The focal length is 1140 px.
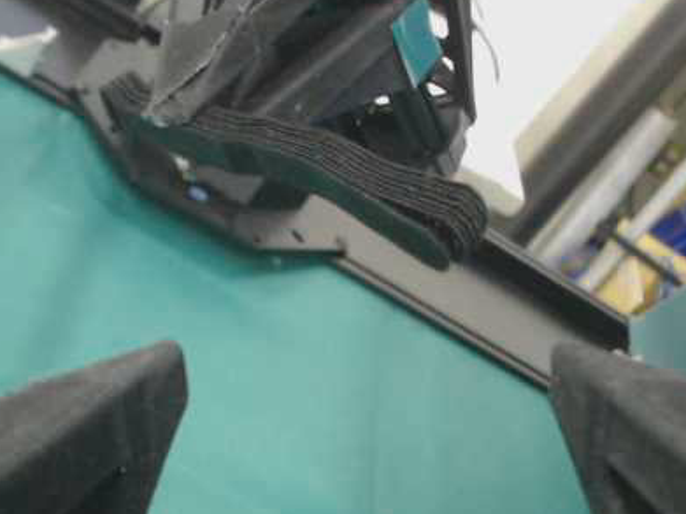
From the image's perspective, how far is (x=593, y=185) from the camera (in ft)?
9.69

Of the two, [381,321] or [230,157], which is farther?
[381,321]

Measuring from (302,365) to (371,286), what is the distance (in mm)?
141

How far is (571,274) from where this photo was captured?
2.96 m

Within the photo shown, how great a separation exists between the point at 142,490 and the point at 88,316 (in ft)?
1.61

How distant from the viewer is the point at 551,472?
2.495 ft

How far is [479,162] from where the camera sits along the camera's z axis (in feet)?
4.20

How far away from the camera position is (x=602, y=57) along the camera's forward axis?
109.87 inches

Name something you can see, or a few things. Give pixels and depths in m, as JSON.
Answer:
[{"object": "black frame rail", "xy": [499, 304], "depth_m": 0.919}, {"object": "Velcro", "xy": [343, 162], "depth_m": 0.226}]

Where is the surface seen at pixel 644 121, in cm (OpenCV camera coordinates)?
(76.5, -34.3, 287.6)

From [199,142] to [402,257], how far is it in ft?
2.07

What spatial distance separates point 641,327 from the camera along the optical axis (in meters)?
0.98

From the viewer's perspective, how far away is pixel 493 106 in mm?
1476

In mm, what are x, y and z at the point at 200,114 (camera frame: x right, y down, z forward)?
(-31, -31, 253)

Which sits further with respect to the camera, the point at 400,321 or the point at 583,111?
the point at 583,111

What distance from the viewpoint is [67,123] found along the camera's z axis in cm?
76.0

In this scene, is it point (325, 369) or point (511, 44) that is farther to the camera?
point (511, 44)

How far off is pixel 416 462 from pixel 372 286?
0.17 metres
